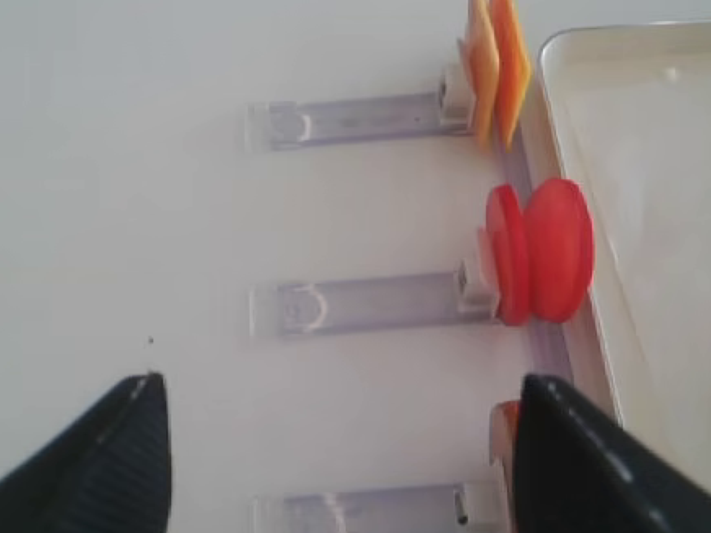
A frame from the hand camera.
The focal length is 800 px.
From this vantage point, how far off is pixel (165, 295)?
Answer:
0.498 metres
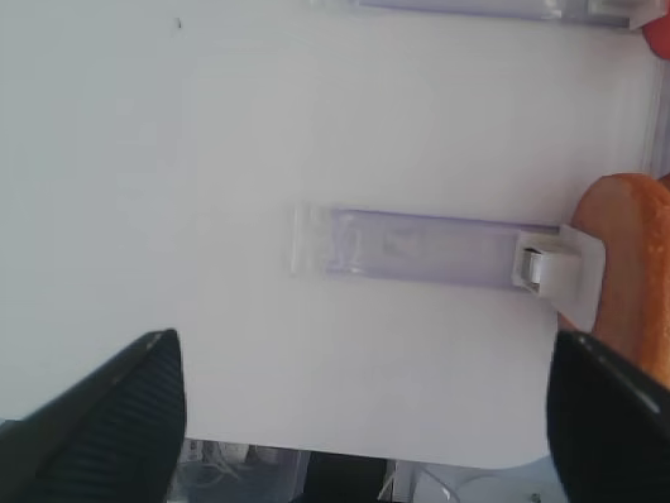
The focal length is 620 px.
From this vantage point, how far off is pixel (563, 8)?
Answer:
0.279 metres
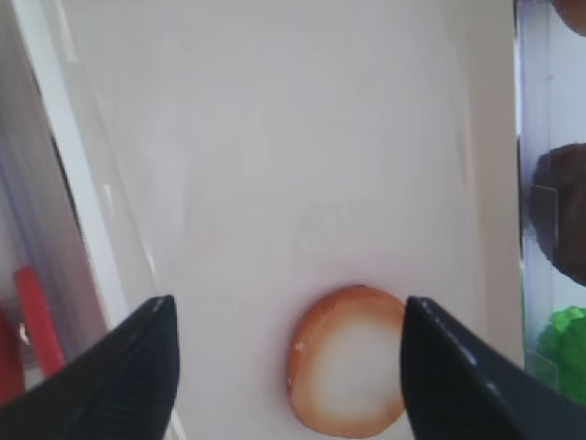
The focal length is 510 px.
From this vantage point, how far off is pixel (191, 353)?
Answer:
0.297 metres
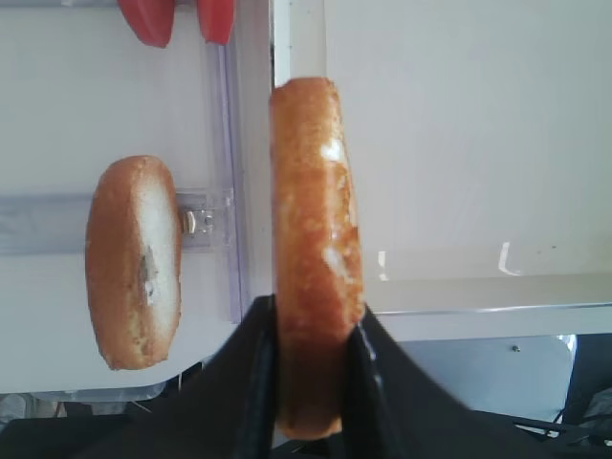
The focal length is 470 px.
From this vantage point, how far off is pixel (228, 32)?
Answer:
0.183 metres
